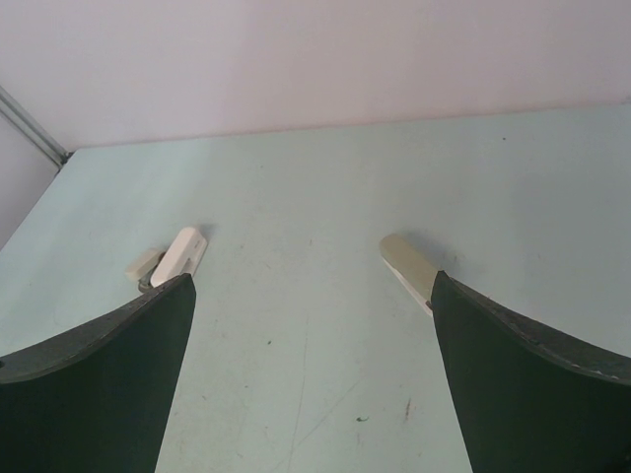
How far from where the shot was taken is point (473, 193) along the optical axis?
0.547 metres

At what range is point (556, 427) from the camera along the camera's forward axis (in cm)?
7.3

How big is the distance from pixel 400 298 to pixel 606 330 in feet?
0.661

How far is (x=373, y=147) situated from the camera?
654 mm

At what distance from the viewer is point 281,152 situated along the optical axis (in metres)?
0.713

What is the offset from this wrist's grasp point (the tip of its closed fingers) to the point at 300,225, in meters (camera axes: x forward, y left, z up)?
(0.454, 0.020, 0.033)

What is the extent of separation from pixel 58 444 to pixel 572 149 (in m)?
0.619

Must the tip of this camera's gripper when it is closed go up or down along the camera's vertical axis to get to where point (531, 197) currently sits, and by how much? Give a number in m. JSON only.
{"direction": "up", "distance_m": 0.064}

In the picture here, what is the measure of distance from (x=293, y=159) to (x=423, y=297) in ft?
1.131

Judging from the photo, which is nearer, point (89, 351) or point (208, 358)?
point (89, 351)

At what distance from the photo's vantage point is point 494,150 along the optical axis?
58.1 cm

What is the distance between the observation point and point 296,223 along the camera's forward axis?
0.608m

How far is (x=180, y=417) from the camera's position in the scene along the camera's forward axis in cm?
48.3

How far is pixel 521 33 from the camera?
1.710ft

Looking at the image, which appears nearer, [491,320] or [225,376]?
[491,320]

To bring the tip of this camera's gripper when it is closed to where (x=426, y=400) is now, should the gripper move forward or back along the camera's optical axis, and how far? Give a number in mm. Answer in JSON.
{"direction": "forward", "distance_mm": 266}

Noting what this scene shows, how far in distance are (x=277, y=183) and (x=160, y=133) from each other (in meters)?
0.318

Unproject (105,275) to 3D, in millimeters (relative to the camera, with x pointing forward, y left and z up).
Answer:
(663, 330, -61)

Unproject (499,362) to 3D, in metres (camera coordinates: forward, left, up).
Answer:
(0.095, -0.041, -0.028)

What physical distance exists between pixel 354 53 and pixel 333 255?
28.7cm

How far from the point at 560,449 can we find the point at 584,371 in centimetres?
1.5

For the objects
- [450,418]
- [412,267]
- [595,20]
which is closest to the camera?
[450,418]

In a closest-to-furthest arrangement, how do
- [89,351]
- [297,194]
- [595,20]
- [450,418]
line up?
1. [89,351]
2. [450,418]
3. [595,20]
4. [297,194]

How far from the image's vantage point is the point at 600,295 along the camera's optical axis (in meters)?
0.425

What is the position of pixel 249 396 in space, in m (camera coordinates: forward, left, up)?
(0.473, 0.073, -0.178)

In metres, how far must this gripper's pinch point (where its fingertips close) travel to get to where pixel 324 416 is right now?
0.332

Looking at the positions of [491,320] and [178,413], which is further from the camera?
[178,413]
